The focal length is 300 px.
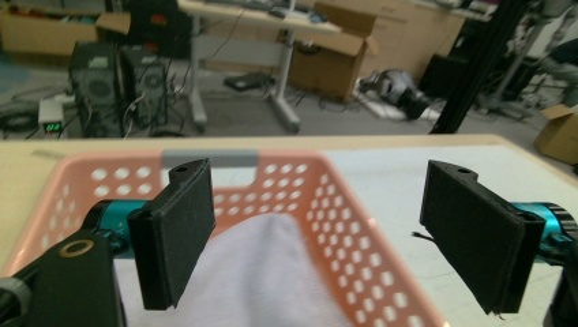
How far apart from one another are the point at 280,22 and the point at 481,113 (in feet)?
8.321

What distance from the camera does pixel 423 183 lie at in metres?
0.439

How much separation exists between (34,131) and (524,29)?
404.5cm

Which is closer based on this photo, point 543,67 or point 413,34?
point 413,34

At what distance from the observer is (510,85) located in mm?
3354

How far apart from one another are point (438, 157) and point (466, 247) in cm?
49.8

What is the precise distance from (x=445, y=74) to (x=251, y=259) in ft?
10.023

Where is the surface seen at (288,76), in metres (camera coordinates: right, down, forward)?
(0.003, -0.701, 2.419)

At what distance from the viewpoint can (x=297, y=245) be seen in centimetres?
27.8

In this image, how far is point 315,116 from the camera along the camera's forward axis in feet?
6.831

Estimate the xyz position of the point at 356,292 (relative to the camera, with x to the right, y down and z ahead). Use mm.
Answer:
(53, 101, 228)

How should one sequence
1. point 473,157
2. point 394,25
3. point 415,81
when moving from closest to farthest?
1. point 473,157
2. point 394,25
3. point 415,81

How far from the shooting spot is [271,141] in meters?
0.473

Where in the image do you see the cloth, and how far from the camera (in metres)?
(265, 273), 0.247 metres

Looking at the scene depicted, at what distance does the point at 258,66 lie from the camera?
2.379 meters

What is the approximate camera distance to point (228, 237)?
270 mm

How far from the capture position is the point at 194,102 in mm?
1720

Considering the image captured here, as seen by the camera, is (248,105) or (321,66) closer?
(248,105)
